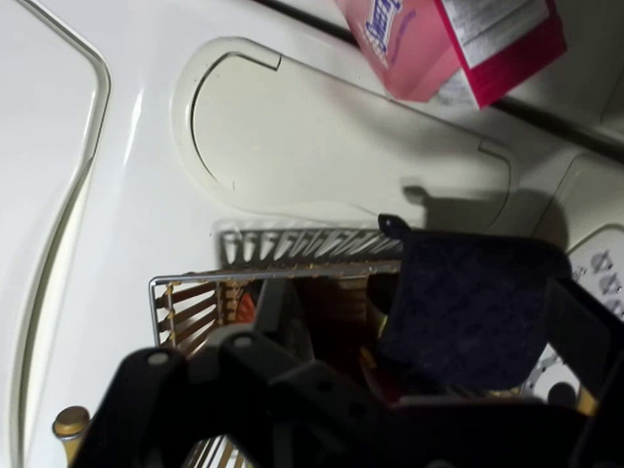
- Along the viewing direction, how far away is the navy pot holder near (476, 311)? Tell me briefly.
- From the viewpoint of this photo, the navy pot holder near (476, 311) is 39.2 centimeters away.
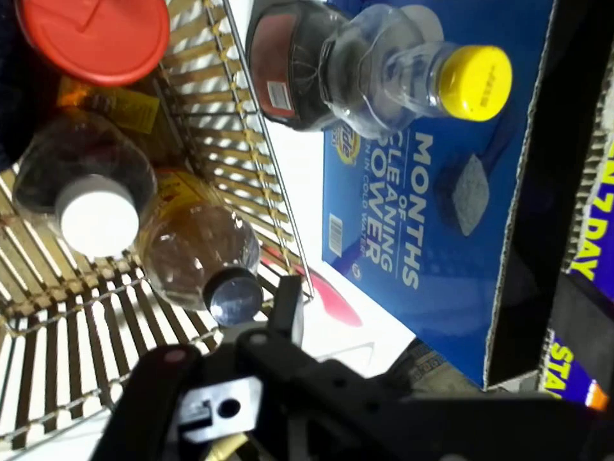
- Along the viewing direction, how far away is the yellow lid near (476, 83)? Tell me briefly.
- From the viewpoint of this photo, the yellow lid near (476, 83) is 22.2 centimeters away.
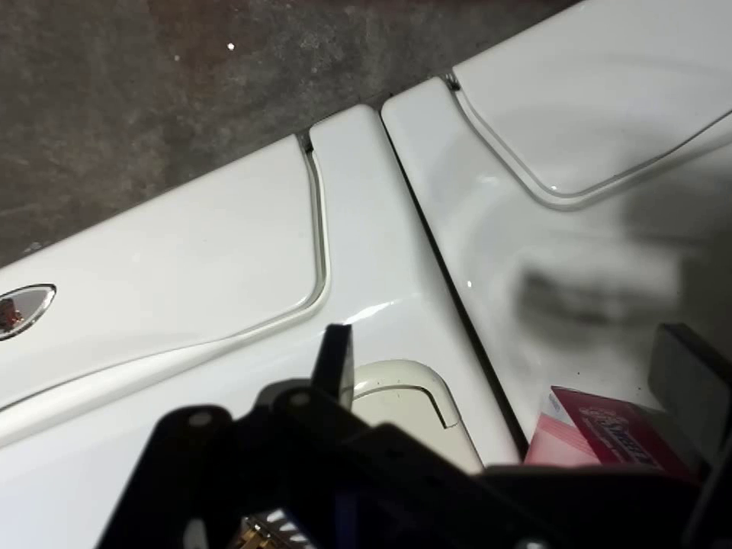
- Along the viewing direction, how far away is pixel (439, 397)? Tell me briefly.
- From the viewpoint of this photo, pixel (439, 397) is 41.3 centimeters away.
